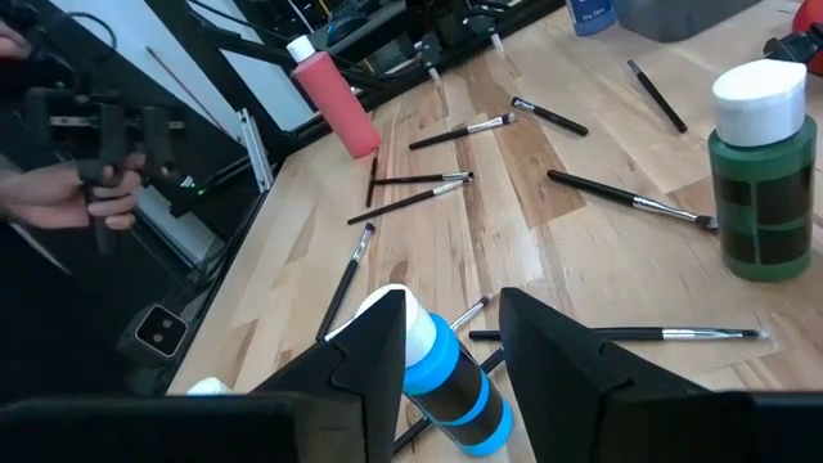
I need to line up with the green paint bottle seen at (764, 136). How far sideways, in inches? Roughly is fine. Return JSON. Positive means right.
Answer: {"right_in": 5}
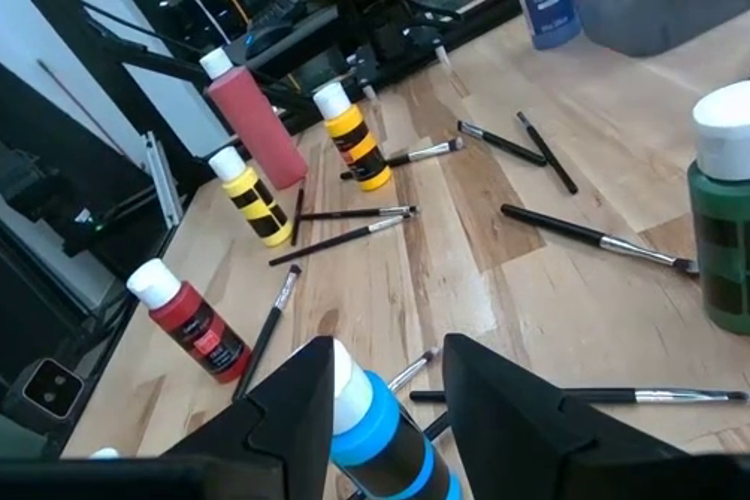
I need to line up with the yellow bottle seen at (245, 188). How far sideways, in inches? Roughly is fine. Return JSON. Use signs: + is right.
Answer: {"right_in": -4}
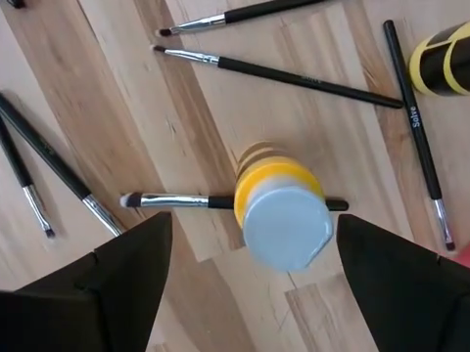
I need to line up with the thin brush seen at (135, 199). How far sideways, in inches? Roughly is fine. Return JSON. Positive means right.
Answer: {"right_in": -3}
